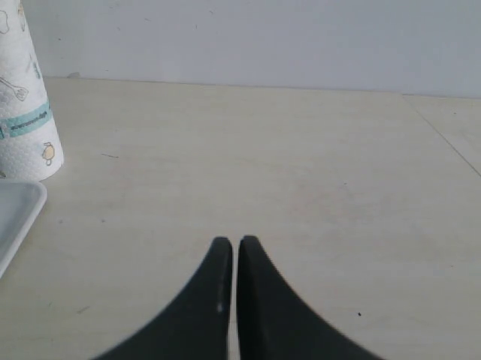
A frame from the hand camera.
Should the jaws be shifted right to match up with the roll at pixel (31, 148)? no
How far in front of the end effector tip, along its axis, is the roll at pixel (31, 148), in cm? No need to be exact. about 27 cm
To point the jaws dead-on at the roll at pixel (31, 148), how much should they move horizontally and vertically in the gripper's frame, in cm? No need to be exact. left by 21 cm; down by 5 cm
